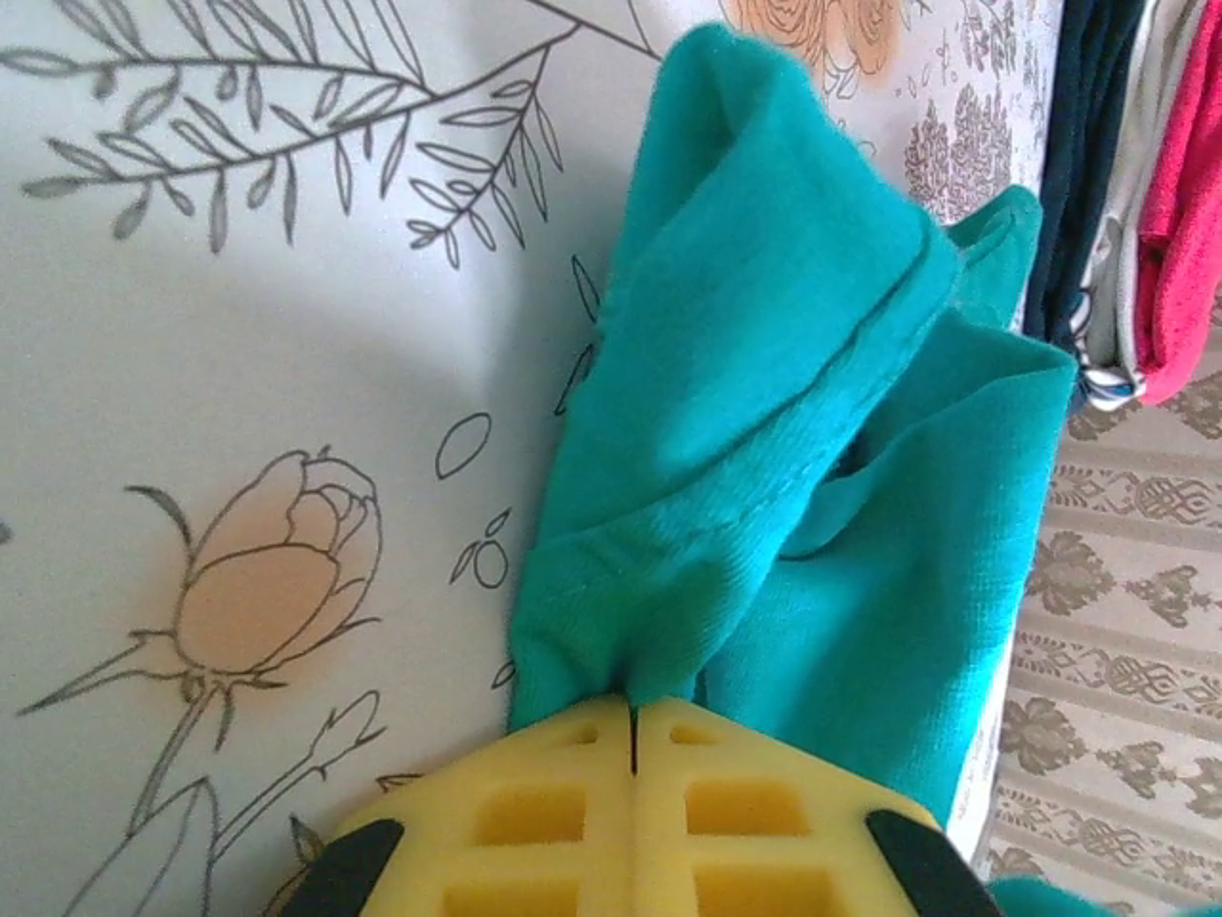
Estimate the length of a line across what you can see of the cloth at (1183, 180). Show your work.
Real span ≈ 16.7 cm
Edge pixels: (1174, 393), (1189, 52)
Span in the image = √((1189 - 1174)² + (393 - 52)²) = 341 px
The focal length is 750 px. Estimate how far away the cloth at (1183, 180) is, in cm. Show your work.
Distance from the camera = focal length · real span / span in the image = 750 · 16.7 / 341 = 36.7 cm
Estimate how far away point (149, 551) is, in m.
0.051
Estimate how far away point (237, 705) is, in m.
0.057
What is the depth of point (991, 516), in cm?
8.7
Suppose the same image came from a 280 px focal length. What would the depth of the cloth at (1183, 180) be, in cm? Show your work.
Distance from the camera = focal length · real span / span in the image = 280 · 16.7 / 341 = 13.7 cm
